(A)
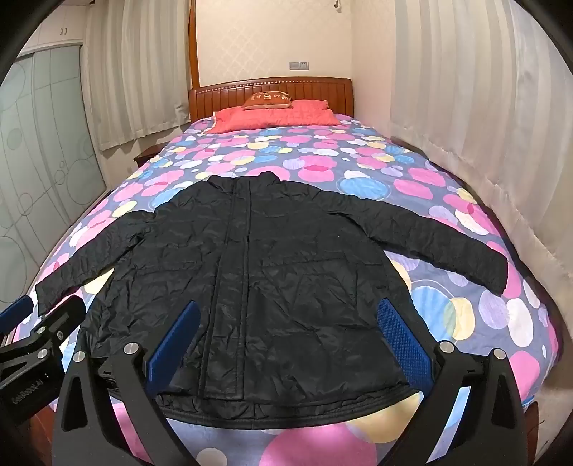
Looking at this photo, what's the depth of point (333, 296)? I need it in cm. 31.7
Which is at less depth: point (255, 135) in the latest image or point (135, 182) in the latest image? point (135, 182) in the latest image
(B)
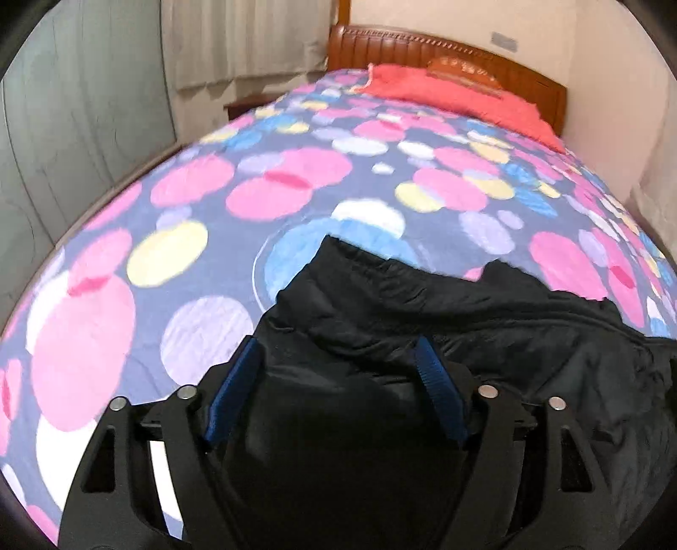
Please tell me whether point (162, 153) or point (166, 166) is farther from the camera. point (162, 153)
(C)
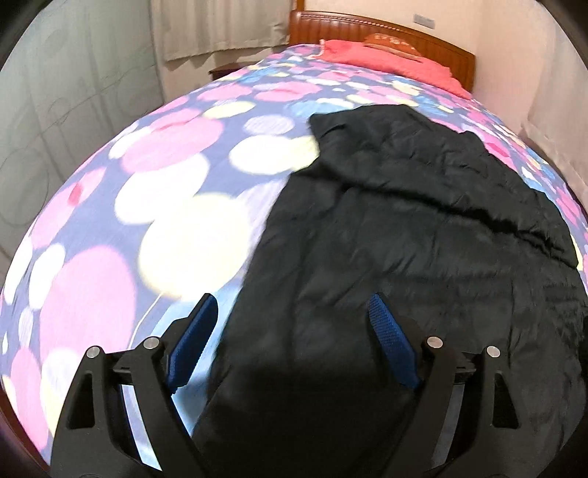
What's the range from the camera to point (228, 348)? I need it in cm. 11.6
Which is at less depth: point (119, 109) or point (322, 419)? point (322, 419)
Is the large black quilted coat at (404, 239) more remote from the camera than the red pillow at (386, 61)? no
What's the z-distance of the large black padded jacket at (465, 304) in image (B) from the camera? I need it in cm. 15.2
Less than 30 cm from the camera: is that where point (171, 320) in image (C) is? yes
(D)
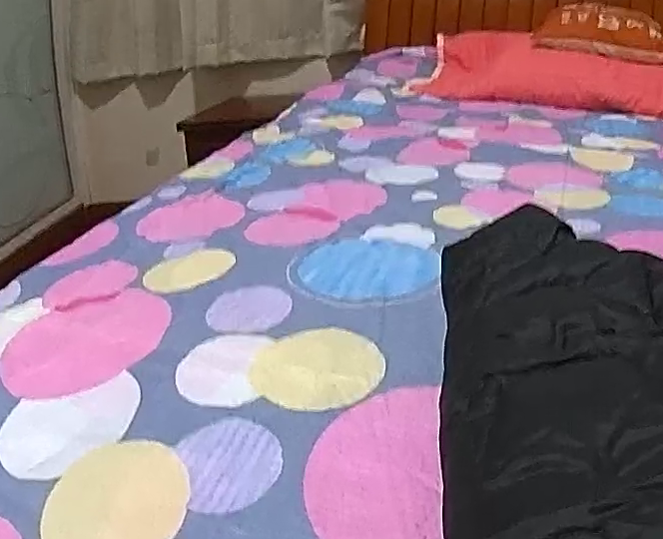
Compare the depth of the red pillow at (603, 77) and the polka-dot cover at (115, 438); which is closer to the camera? polka-dot cover
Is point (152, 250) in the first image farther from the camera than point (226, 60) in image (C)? no
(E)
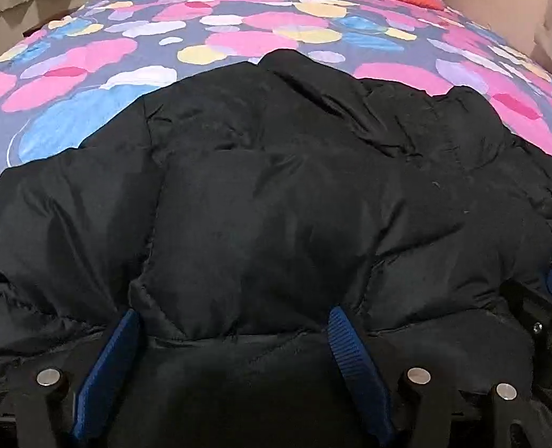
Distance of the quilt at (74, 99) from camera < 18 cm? no
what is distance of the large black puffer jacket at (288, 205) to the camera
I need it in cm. 11.3
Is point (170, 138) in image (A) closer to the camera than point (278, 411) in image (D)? no
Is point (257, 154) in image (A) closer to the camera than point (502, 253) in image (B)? no
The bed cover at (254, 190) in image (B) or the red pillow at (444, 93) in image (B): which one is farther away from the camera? red pillow
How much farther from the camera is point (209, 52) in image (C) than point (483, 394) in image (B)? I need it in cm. 127.3
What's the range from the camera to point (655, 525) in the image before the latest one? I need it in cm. 18.7
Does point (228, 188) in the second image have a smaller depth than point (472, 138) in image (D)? yes
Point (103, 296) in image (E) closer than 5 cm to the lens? no
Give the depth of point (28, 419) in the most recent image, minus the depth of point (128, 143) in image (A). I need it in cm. -165.9
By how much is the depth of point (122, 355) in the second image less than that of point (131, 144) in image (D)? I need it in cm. 229.3
